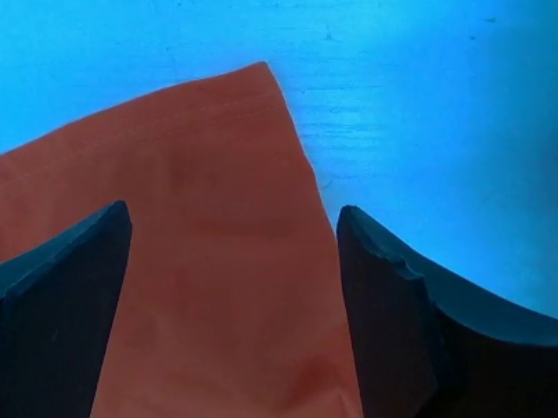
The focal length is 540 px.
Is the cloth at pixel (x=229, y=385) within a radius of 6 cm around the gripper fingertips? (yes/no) no
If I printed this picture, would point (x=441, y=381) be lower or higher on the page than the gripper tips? lower
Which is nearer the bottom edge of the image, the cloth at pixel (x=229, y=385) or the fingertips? the cloth at pixel (x=229, y=385)
